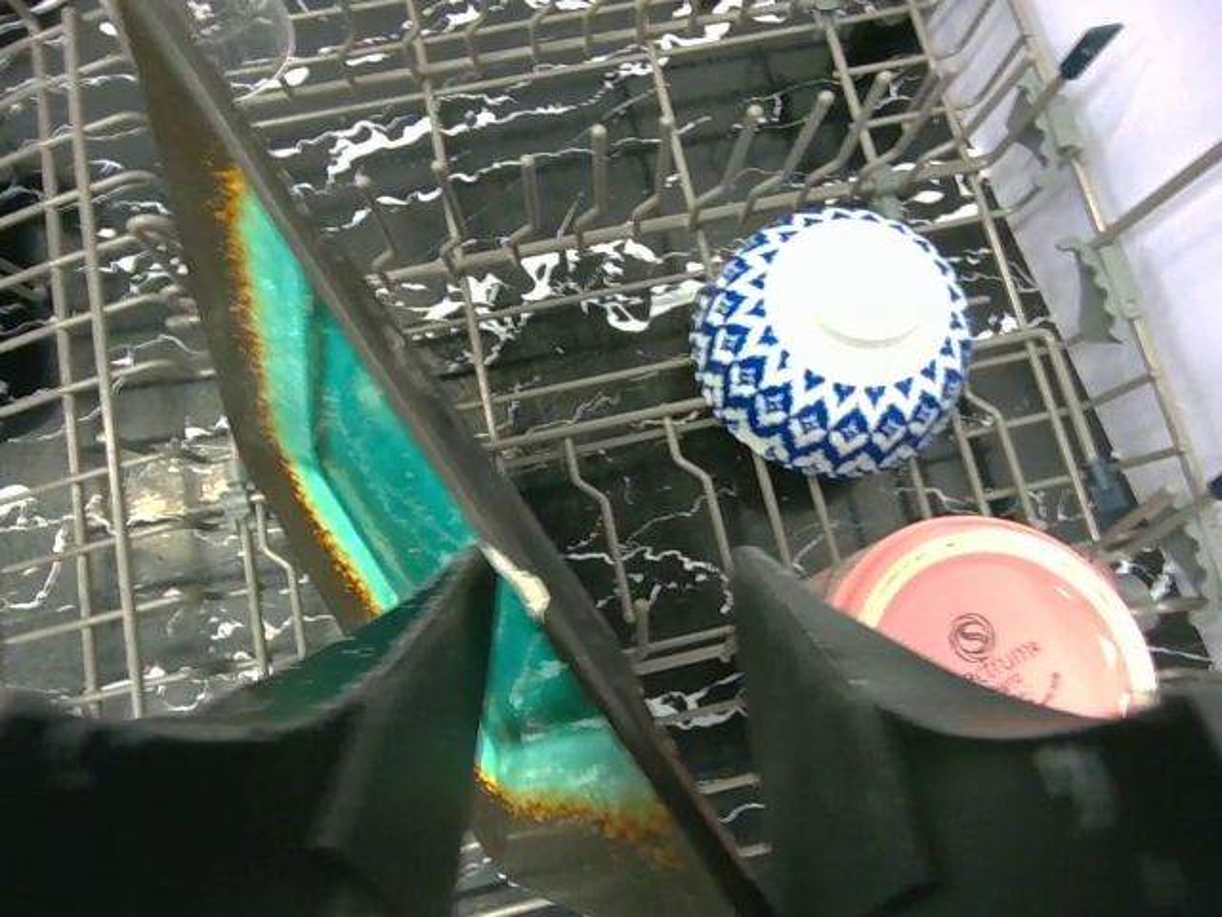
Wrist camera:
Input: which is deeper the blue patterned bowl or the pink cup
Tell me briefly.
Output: the blue patterned bowl
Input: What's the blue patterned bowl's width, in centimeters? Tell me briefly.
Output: Maybe 10.4cm.
